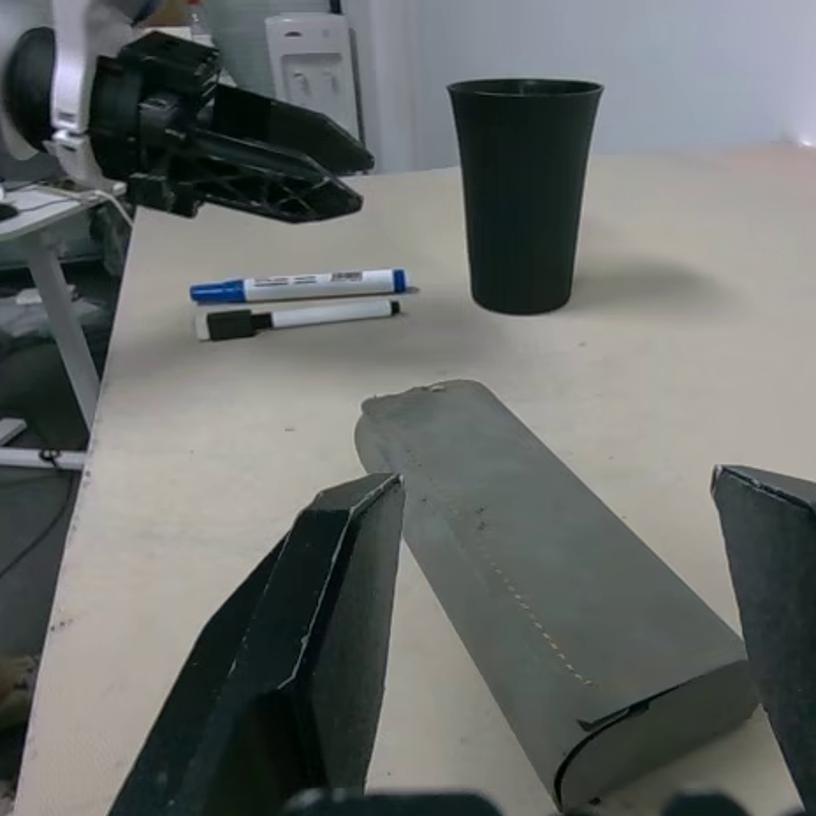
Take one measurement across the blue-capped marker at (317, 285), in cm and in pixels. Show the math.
Physical size ≈ 12.3 cm
Edges: (190, 293), (406, 281)
Size in the image = √((406 - 190)² + (293 - 281)²) = 216 px
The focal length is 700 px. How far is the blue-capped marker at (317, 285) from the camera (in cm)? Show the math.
Depth = focal length · physical size / size in the image = 700 · 12.3 / 216 = 39.9 cm
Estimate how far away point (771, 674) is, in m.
0.084
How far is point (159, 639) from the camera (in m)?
0.192
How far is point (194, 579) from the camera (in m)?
0.213
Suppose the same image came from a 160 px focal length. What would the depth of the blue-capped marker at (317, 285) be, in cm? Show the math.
Depth = focal length · physical size / size in the image = 160 · 12.3 / 216 = 9.1 cm
